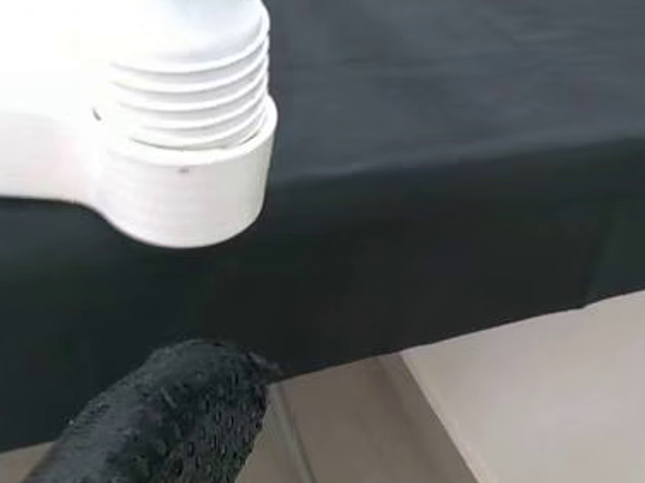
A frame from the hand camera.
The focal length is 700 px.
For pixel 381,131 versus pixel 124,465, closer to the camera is pixel 124,465.
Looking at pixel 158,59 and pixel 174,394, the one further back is pixel 158,59.
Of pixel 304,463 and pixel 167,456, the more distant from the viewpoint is pixel 304,463.
